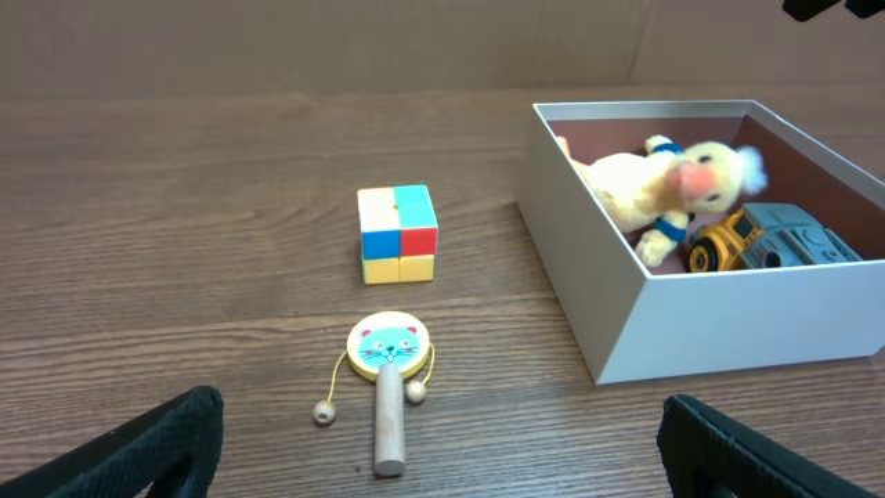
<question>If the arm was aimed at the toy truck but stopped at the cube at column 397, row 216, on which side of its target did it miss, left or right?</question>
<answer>left</answer>
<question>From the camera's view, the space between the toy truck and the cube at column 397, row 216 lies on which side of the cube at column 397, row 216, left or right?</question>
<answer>right</answer>
